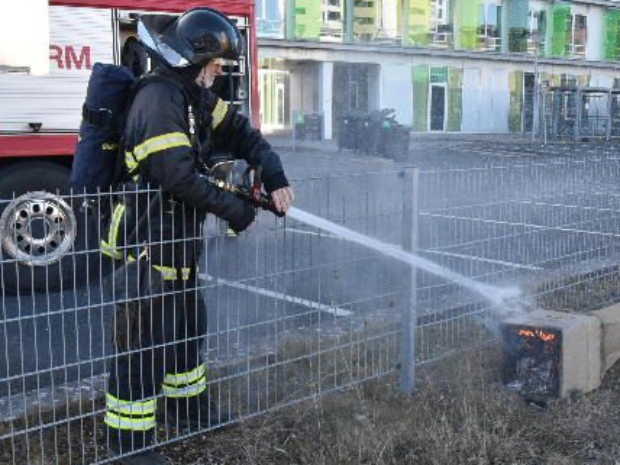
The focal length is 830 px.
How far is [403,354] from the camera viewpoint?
4546 millimetres

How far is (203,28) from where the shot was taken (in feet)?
11.9

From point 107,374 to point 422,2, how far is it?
35.4 metres

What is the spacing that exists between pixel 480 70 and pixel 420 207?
3624 centimetres

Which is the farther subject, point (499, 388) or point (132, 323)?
point (499, 388)

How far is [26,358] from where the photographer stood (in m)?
5.42

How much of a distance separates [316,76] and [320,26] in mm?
2037

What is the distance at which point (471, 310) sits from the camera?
500cm

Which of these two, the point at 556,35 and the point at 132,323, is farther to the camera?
the point at 556,35

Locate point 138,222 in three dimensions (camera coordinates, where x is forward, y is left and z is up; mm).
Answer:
(3569, 718, 43)

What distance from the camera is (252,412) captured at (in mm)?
4265

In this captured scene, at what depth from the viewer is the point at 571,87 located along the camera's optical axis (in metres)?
34.2

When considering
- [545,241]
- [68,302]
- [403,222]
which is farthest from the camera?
[68,302]

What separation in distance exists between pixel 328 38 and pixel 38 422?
3214 cm

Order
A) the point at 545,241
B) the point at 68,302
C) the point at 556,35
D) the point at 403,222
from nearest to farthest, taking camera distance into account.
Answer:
the point at 403,222 → the point at 545,241 → the point at 68,302 → the point at 556,35

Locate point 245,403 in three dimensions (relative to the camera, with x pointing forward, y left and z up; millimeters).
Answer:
(4399, 333, -894)

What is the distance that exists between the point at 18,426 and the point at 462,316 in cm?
248

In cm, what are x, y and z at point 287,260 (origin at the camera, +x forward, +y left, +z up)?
(400, 11, -13)

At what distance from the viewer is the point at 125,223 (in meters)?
3.63

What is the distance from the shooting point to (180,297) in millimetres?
3734

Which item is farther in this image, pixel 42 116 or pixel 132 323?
pixel 42 116

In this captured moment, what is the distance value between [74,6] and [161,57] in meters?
4.03

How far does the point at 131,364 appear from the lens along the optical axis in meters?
3.64
